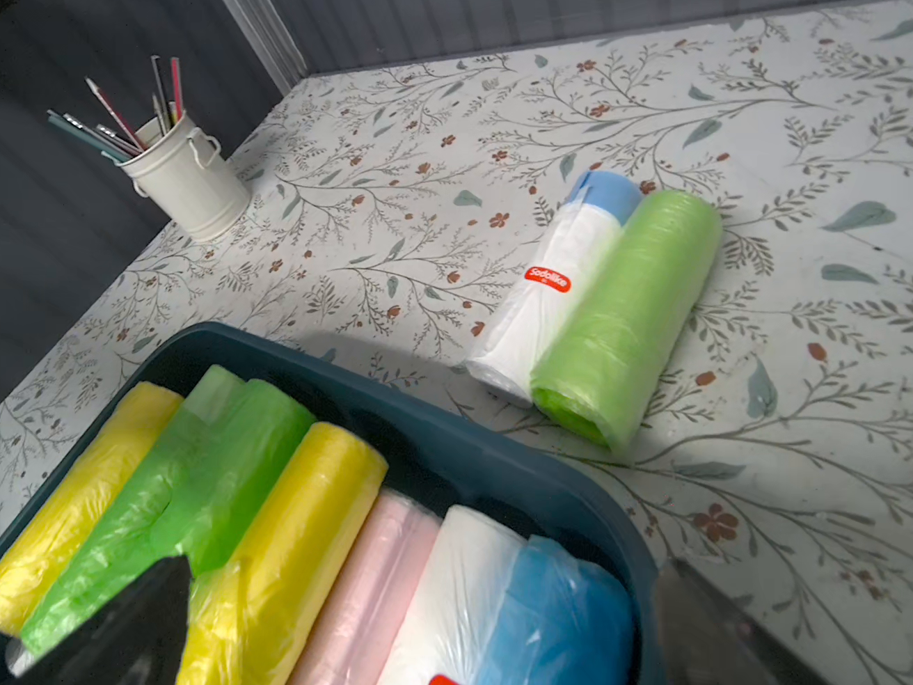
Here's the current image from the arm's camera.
Horizontal and vertical move so the jaws point at the white-blue roll at (587,225)? Roughly is fine. Say it as you would aloud.
right by nine centimetres / up by one centimetre
how much further forward from the jaw tips to the dark teal storage box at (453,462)
Roughly is fine. Say it as you would aloud.
eleven centimetres
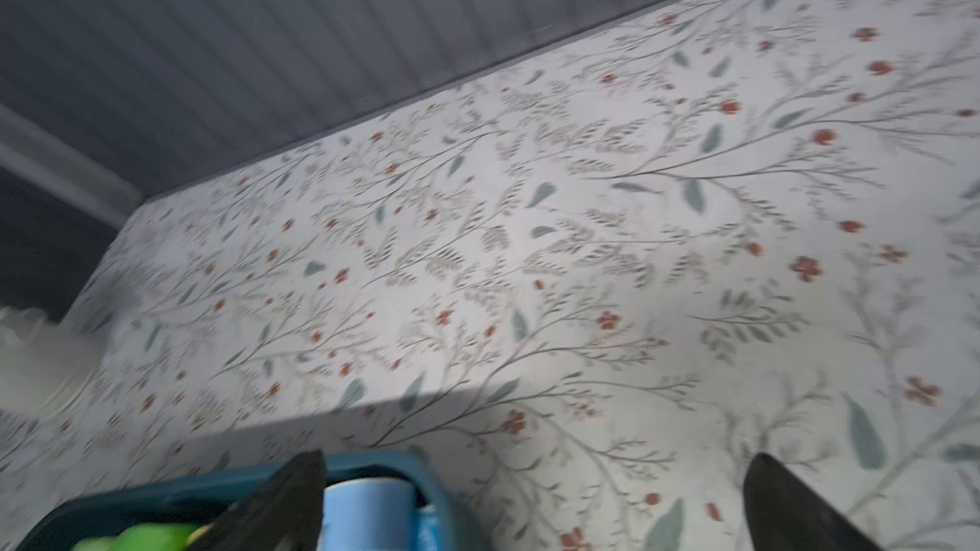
Horizontal and vertical move so the jaws point at the dark teal storage box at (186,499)? Roughly is fine. Say it as you would aloud.
left by twenty-three centimetres / down by eighteen centimetres
how much further forward from the jaw tips to the dark teal storage box
Roughly is fine. Say it as you would aloud.
eleven centimetres
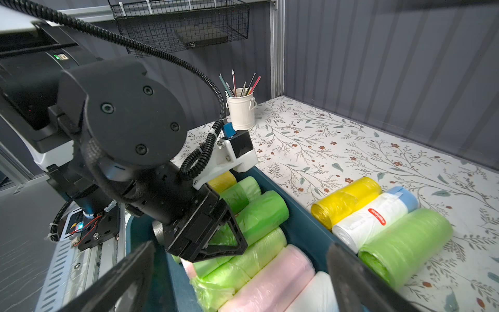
how much further forward from the jaw tips to the green roll at (401,248)
Roughly is fine. Say it as you would aloud.
nine centimetres
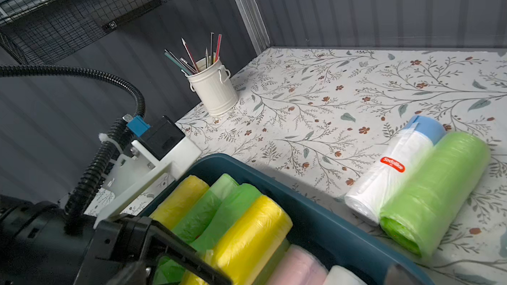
how much further forward from the jaw tips to the roll at (420,212)
Roughly is fine. Say it as you would aloud.
twelve centimetres
